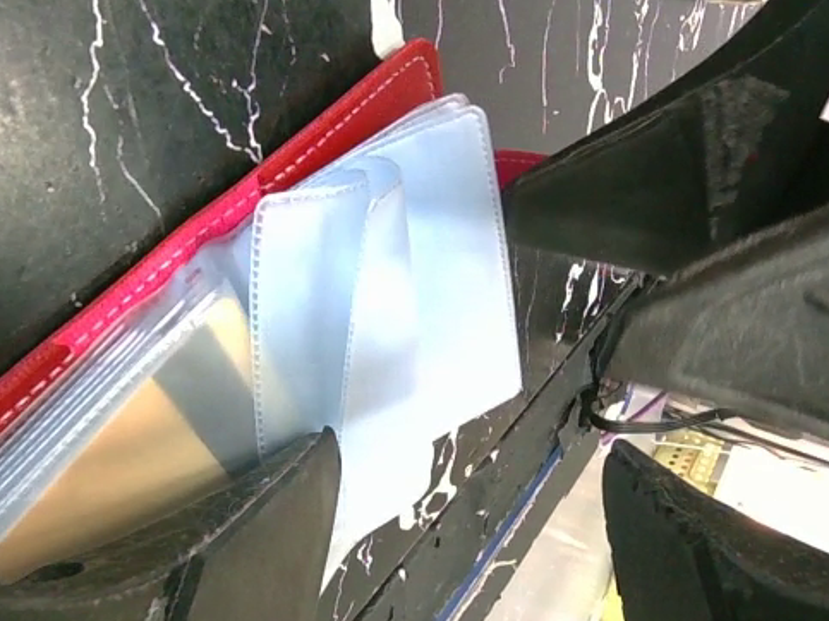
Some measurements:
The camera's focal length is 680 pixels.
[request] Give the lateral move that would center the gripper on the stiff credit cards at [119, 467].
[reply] Something like 5.2 centimeters to the left.
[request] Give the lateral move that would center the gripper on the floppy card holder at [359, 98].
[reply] Something like 2.2 centimeters to the left.
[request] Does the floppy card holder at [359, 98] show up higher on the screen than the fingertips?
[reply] Yes.
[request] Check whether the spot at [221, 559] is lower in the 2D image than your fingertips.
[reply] Yes.
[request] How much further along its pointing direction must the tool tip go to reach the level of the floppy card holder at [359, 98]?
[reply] 4.8 centimeters ahead.
